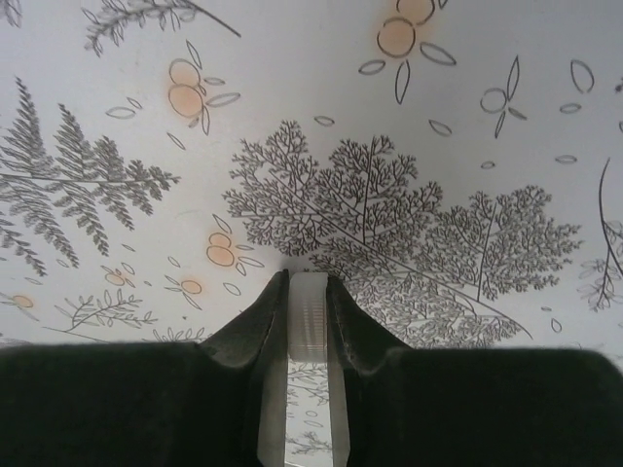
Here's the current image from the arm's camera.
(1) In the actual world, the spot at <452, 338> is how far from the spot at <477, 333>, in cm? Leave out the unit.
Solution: 1.0
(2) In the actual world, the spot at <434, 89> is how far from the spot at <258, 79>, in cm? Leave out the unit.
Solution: 4.8
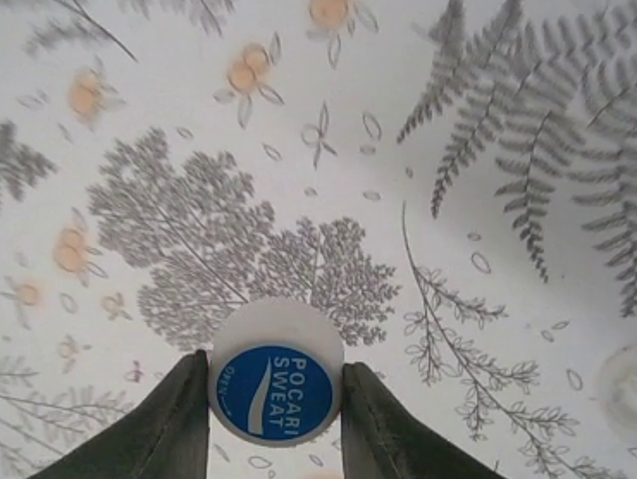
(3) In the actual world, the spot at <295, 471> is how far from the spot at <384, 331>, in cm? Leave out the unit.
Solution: 6.5
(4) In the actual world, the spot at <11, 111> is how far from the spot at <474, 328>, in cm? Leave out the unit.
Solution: 19.0
